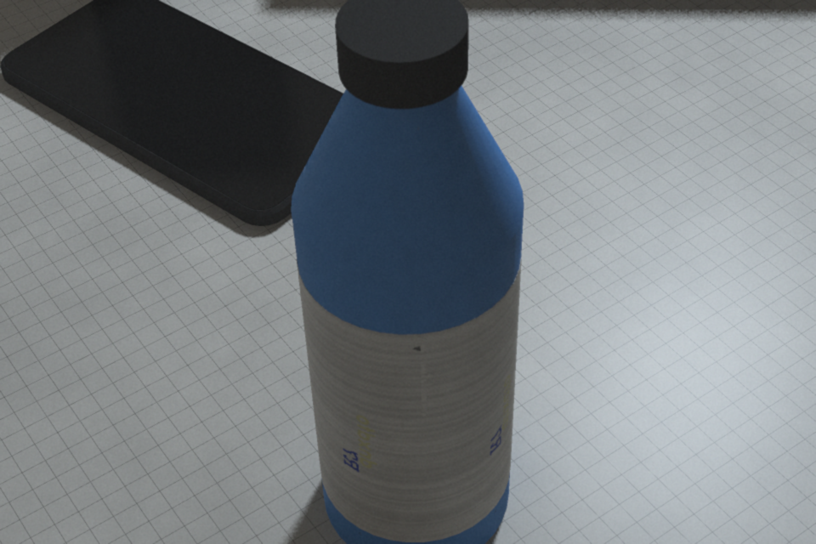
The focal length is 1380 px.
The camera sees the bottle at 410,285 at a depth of 12.9 inches.
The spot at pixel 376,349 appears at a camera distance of 13.6 inches.
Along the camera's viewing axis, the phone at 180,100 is 22.2 inches out.
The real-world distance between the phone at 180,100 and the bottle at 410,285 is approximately 10.4 inches.
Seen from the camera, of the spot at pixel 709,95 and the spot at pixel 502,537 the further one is the spot at pixel 709,95.
